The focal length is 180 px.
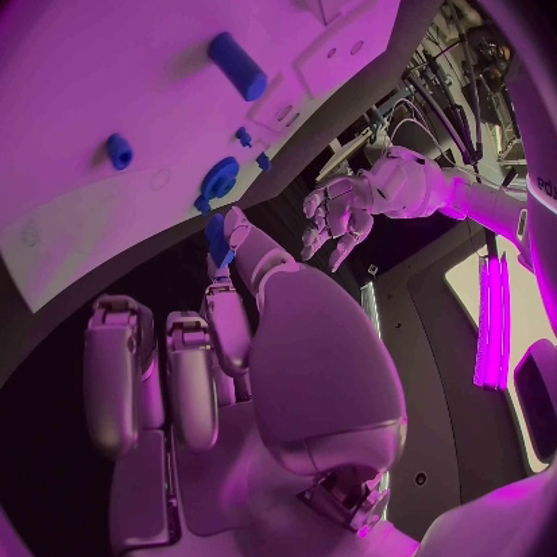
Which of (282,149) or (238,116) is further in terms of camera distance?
(282,149)

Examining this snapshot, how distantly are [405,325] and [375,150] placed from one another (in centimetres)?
155.5

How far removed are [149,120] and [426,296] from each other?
8.637 ft

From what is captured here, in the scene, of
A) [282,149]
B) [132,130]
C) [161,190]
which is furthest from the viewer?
[282,149]

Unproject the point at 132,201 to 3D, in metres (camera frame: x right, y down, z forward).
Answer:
(-0.131, -0.059, 0.127)

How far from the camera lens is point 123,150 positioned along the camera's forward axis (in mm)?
63

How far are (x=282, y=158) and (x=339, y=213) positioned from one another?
201 millimetres

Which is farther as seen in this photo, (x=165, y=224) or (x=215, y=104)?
(x=165, y=224)

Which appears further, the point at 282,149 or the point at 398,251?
the point at 398,251

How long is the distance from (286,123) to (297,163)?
0.341 m

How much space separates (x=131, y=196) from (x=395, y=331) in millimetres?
2393

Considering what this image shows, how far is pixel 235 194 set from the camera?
14.16 inches

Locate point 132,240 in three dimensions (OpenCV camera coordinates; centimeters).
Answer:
(-17.4, -4.0, 17.4)

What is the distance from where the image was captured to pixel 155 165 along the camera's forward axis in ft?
0.358

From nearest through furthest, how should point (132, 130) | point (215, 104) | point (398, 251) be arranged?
point (132, 130) < point (215, 104) < point (398, 251)

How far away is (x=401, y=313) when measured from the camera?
199.5cm

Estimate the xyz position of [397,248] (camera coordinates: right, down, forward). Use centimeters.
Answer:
(195.0, -41.2, 264.5)

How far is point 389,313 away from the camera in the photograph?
2.157 metres

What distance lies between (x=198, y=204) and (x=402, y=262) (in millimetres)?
3270

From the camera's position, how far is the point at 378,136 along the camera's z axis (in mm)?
1279

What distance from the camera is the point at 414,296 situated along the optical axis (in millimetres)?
2008

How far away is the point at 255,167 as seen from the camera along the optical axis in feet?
1.046

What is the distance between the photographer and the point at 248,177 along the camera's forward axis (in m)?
0.334
